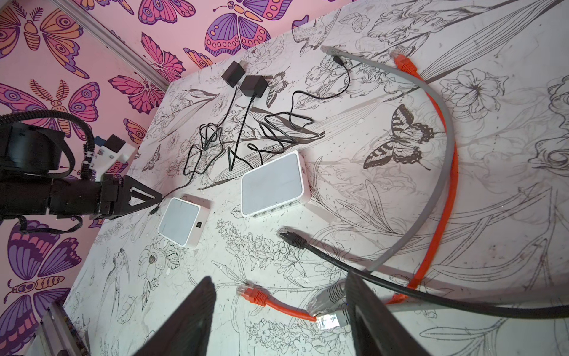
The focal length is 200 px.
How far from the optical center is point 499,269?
161mm

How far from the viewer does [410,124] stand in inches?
9.51

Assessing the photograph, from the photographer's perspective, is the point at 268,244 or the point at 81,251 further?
the point at 81,251

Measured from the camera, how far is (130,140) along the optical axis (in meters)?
0.711

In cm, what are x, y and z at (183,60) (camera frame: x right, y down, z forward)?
(-31.4, -34.9, 66.3)

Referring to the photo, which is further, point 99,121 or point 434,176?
point 99,121

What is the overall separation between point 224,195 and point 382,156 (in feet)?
0.860

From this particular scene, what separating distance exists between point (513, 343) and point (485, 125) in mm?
174

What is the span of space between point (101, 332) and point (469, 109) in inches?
26.89

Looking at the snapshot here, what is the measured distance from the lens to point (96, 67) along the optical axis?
630 millimetres

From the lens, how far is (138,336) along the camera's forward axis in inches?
13.30

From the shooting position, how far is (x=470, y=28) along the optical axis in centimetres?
24.9

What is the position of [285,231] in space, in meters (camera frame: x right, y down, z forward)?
(0.008, 0.074, 0.272)

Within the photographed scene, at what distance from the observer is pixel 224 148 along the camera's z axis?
0.417 meters

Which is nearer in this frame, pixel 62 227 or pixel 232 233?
pixel 232 233

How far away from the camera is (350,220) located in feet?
0.768

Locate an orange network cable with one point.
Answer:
[277,307]

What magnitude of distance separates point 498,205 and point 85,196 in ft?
1.750
